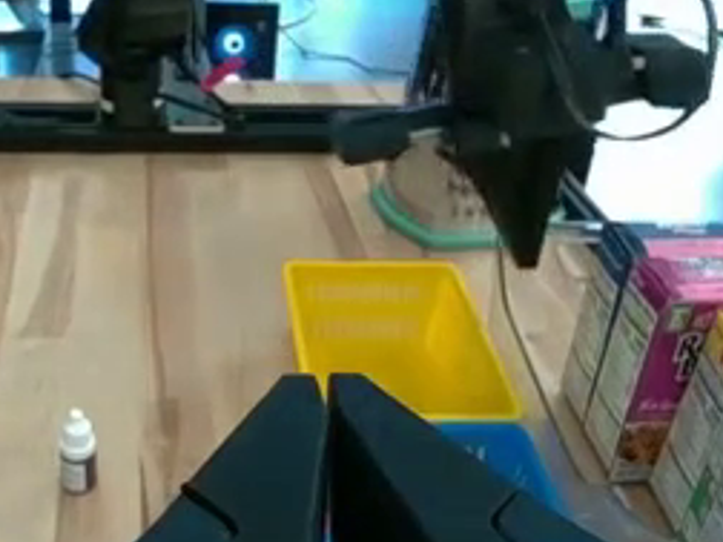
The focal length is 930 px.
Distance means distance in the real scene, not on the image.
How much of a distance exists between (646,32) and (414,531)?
1.486ft

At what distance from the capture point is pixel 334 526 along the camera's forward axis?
9.4 centimetres

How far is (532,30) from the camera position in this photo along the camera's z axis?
439 millimetres

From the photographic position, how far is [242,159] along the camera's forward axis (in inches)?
33.29

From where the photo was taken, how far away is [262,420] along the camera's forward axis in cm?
9.1

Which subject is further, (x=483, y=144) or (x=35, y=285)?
(x=35, y=285)

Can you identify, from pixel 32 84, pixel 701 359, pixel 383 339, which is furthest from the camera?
pixel 32 84

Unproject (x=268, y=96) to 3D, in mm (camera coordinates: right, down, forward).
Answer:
(-96, -177, 941)

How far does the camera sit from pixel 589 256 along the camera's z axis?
2.512ft

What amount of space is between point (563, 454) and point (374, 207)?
0.994 ft

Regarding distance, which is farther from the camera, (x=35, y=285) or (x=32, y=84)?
(x=32, y=84)

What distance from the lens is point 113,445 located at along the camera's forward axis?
50.9 centimetres

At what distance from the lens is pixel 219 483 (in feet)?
0.249

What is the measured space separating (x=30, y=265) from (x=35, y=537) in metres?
0.260

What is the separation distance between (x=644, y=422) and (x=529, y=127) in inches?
6.97

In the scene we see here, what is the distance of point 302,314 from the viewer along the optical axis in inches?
22.02

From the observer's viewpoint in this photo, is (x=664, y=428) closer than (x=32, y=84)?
Yes

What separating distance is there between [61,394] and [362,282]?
0.652 feet

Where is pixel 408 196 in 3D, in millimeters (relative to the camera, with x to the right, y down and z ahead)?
(36, -61, 774)

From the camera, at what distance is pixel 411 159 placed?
0.769m

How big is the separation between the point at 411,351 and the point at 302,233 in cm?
16.8

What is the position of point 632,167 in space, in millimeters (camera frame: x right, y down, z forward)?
(816, -316, 2958)

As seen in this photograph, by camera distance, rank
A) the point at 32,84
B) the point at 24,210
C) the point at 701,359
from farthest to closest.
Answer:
the point at 32,84 → the point at 24,210 → the point at 701,359
